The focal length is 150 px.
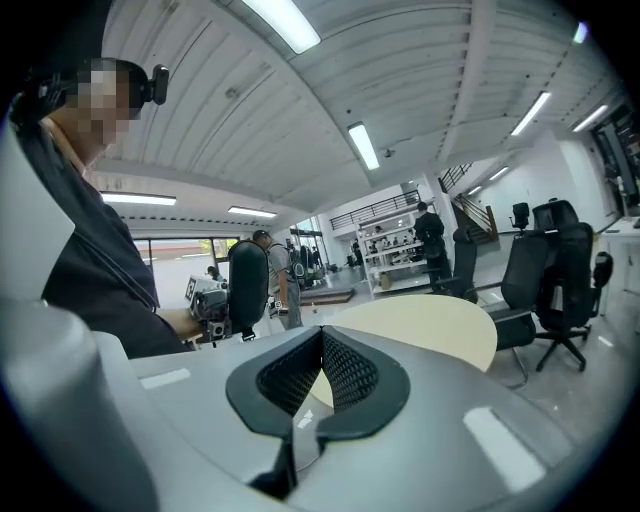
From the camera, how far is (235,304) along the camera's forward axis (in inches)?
9.63

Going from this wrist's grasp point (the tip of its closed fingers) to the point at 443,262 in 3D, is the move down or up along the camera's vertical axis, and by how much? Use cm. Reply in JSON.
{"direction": "down", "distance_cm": 12.6}

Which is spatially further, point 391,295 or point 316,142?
point 391,295

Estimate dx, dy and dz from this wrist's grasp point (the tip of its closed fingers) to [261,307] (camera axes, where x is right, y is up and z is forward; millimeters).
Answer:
(-104, -50, 157)

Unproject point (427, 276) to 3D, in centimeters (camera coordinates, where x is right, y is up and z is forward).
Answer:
(261.0, -58.9, 321.4)

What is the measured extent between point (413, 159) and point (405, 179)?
55.4 centimetres

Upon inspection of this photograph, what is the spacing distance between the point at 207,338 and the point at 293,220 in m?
4.95

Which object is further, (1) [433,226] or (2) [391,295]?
(2) [391,295]

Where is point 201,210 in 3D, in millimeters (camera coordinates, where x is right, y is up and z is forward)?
(-2743, 967, 2888)

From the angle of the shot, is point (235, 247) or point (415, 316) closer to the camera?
point (235, 247)

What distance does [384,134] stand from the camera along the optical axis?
2.03 meters

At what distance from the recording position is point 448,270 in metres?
2.20

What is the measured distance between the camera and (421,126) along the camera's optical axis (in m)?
1.83

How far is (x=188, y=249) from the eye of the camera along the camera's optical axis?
3.29 m

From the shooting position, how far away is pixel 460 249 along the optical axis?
4.438ft

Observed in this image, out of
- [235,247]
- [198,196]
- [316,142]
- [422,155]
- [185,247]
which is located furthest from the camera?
[185,247]

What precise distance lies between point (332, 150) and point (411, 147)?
1.71 metres

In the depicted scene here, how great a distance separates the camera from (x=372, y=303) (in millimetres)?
1187

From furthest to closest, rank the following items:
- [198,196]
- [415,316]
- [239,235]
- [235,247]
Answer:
[239,235], [198,196], [415,316], [235,247]

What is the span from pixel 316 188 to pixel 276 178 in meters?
1.15

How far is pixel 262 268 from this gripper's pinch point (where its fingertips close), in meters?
0.17

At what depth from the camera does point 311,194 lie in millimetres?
3849

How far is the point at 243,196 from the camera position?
2.63m

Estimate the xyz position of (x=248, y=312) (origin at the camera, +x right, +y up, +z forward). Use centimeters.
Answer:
(-13.4, -11.2, 25.6)

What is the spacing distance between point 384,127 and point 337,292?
158.41 inches

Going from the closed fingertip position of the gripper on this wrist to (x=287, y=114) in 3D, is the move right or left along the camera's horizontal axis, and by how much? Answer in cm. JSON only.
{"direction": "left", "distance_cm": 38.3}

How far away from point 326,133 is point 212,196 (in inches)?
95.94
